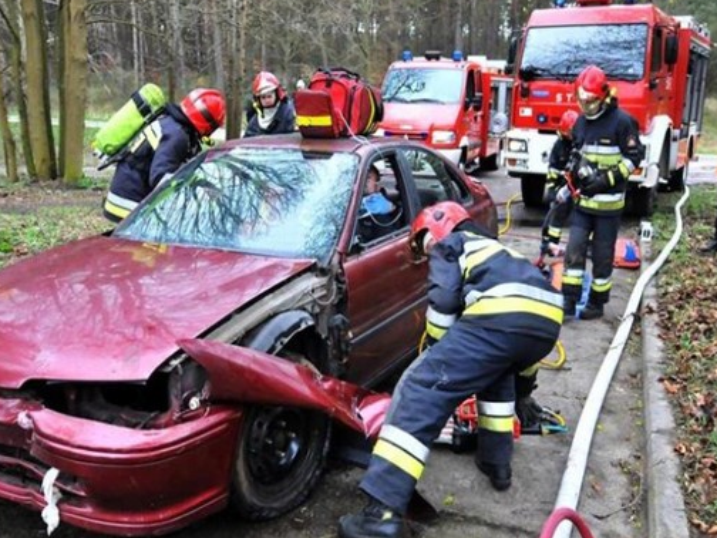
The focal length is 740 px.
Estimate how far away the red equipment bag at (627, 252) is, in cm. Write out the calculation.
Endpoints: (627, 238), (627, 269)
True size ≈ 32.7 cm
Size in the image = 269 - 238 = 31 px
Distance = focal length × true size / size in the image = 740 × 32.7 / 31 = 780.6 cm
